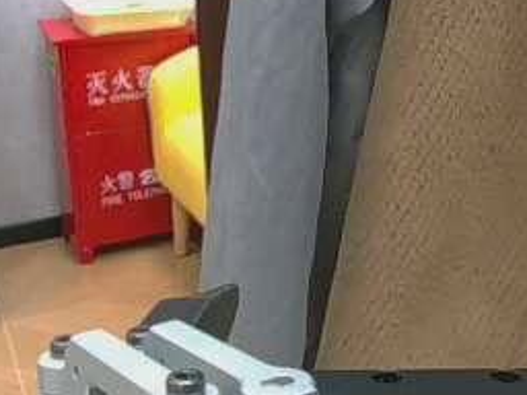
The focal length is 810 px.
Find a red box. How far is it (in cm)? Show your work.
Position in the image: (116, 200)
Edges: (117, 36), (117, 243)
Size in the image = 243 - 36 = 207 px
True size ≈ 52.4 cm
Depth = focal length × true size / size in the image = 810 × 52.4 / 207 = 205.0 cm
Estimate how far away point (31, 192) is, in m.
2.085
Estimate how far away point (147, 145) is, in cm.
197.4
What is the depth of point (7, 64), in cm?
197.5
